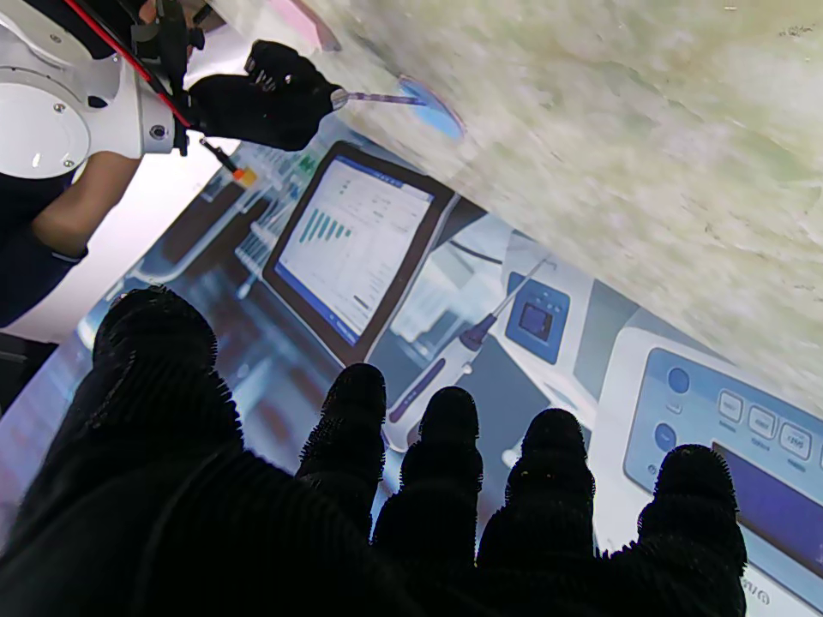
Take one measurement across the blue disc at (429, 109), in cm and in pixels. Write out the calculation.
Actual size: about 8.5 cm
Endpoints: (400, 79), (459, 139)
Apparent size = sqrt((459 - 400)^2 + (139 - 79)^2) = 84 px
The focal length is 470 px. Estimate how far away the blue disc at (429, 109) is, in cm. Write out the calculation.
Depth = focal length * actual size / apparent size = 470 * 8.5 / 84 = 47.6 cm
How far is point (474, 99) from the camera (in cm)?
38.9
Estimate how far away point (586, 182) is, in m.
0.38
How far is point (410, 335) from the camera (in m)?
0.76
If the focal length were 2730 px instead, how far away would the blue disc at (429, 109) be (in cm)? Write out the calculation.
Depth = focal length * actual size / apparent size = 2730 * 8.5 / 84 = 276.2 cm
